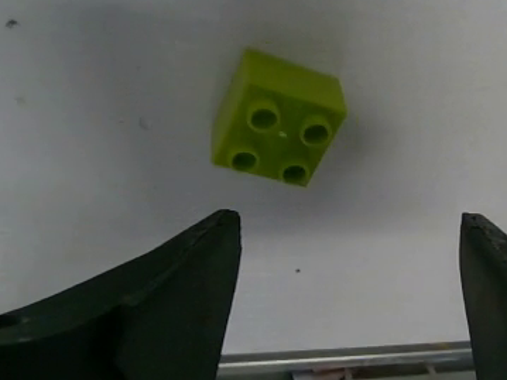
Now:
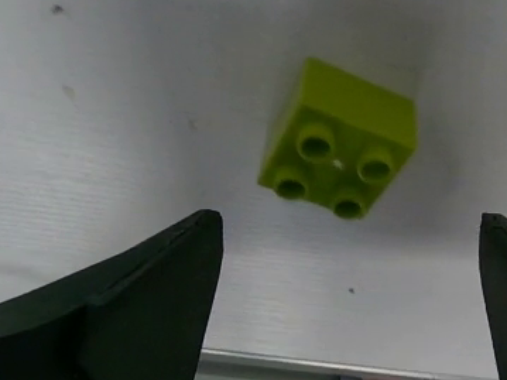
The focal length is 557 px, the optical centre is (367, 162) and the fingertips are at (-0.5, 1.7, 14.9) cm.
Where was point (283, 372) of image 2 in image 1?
[236, 376]
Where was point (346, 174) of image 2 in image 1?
[290, 143]
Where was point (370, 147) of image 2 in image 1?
[309, 115]
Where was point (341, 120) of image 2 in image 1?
[282, 94]
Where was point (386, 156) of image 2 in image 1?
[323, 120]
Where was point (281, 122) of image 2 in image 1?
[228, 105]
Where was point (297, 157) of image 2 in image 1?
[248, 130]
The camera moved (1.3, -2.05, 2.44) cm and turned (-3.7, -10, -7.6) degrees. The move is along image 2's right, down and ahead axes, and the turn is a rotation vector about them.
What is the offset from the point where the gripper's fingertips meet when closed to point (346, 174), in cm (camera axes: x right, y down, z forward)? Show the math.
Match in image 1: (290, 143)
Lens distortion: small
Corrected for the turn = (290, 143) rotated by (3.7, 10, 7.6) degrees = (393, 104)
Shift in y = 104 − 174 = -70 px
Pixels from centre = 104 − 162 = -58 px
Depth = (focal length × move down − pixels from centre × move ahead) / shift = (557 × (-2.05) − (-58) × 2.44) / (-70) = (-1141.85 − (-141.52)) / (-70) = -1000.33 / (-70) = 14.3 cm
Right of the camera = (x − centre x) × depth / focal length = (346 − 367) × 14.3 / 557 = -0.5 cm
Down from the camera = (y − centre y) × depth / focal length = (174 − 162) × 14.3 / 557 = 0.3 cm
Offset = (right, down, depth) − fingertips = (-0.5, 0.3, 14.3) − (-0.5, 1.7, 14.9) = (0.0, -1.4, -0.6) cm
Between the fingers? maybe
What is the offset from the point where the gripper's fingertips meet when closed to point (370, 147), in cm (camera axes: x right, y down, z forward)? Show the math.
Match in image 1: (309, 115)
Lens distortion: small
Corrected for the turn = (309, 115) rotated by (3.7, 10, 7.6) degrees = (415, 78)
Shift in y = 78 − 147 = -69 px
Pixels from centre = 78 − 162 = -84 px
Depth = (focal length × move down − pixels from centre × move ahead) / shift = (557 × (-2.05) − (-84) × 2.44) / (-69) = (-1141.85 − (-204.96)) / (-69) = -936.89 / (-69) = 13.6 cm
Right of the camera = (x − centre x) × depth / focal length = (370 − 367) × 13.6 / 557 = 0.1 cm
Down from the camera = (y − centre y) × depth / focal length = (147 − 162) × 13.6 / 557 = -0.4 cm
Offset = (right, down, depth) − fingertips = (0.1, -0.4, 13.6) − (-0.5, 1.7, 14.9) = (0.6, -2.1, -1.3) cm
Between the fingers? no
